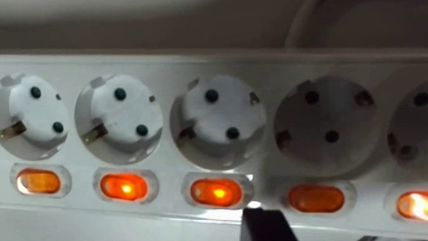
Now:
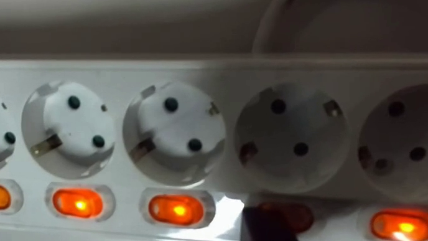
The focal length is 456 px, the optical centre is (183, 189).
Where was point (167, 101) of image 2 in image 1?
[207, 92]
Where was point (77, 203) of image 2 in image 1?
[123, 187]
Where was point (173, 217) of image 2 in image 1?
[213, 199]
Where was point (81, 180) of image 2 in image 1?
[127, 165]
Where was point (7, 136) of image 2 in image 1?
[55, 125]
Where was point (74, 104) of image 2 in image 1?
[120, 96]
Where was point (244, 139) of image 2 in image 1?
[279, 128]
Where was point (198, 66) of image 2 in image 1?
[241, 61]
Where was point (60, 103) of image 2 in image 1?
[107, 94]
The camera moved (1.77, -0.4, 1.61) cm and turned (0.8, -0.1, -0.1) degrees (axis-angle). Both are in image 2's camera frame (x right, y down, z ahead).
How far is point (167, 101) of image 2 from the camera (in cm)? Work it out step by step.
In image 1: (207, 92)
Lens distortion: small
With the camera's turn undone = (207, 92) rotated by (-0.8, 0.1, 0.1) degrees = (208, 99)
Parallax in x = 208 - 167 = 41 px
Pixels from centre = 208 - 183 = 25 px
Depth = (focal length · move right - pixels from centre · move ahead) / parallax = (456 · 1.77 - 25 · 1.61) / 41 = (807.12 - 40.25) / 41 = 766.87 / 41 = 18.7 cm
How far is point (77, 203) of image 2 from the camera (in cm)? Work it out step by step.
In image 1: (123, 187)
Lens distortion: small
With the camera's turn undone = (123, 187) rotated by (-0.8, 0.1, 0.1) degrees = (124, 193)
Parallax in x = 124 - 77 = 47 px
Pixels from centre = 124 - 183 = -59 px
Depth = (focal length · move right - pixels from centre · move ahead) / parallax = (456 · 1.77 - (-59) · 1.61) / 47 = (807.12 - (-94.99)) / 47 = 902.11 / 47 = 19.2 cm
